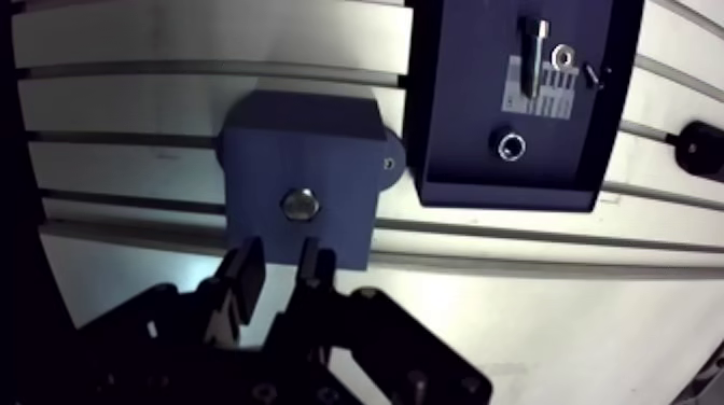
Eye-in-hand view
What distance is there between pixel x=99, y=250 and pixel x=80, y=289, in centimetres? I get 5.9cm.
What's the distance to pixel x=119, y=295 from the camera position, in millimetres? The depth is 300mm.
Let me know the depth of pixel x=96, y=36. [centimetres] Its depth is about 20.7cm.
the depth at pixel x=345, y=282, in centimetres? The camera is 29.7cm from pixel x=345, y=282.
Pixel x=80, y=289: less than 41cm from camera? yes
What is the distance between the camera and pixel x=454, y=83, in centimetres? Maybe 22.9cm.
